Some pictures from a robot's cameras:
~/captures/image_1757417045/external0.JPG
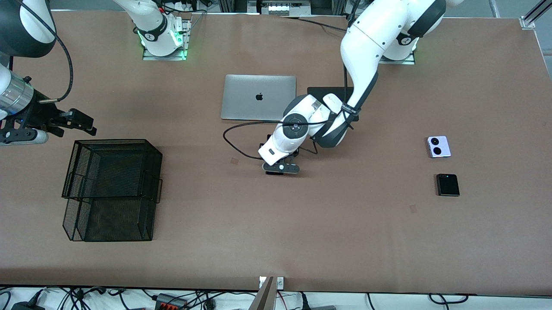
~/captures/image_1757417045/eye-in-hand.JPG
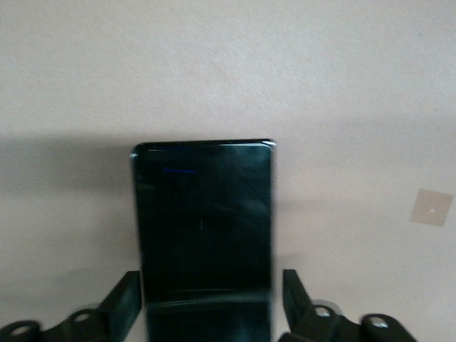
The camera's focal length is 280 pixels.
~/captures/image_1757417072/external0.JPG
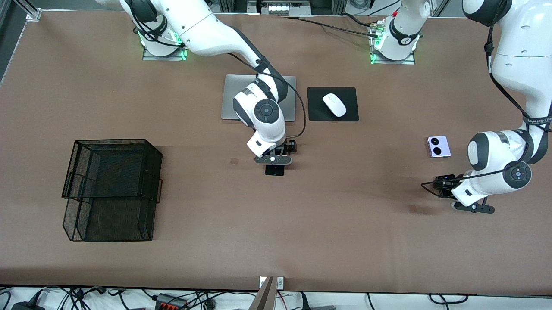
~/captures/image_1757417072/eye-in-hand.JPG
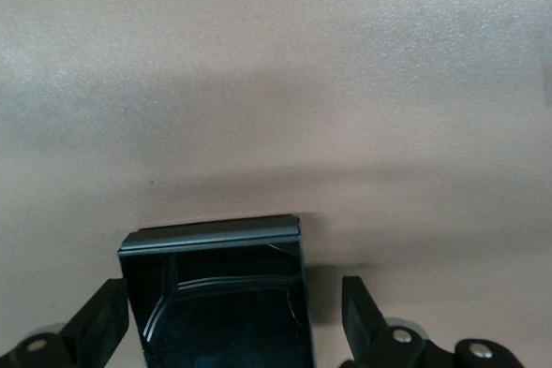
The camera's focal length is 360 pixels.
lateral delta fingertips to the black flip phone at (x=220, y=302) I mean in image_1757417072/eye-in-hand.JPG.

5 mm left.

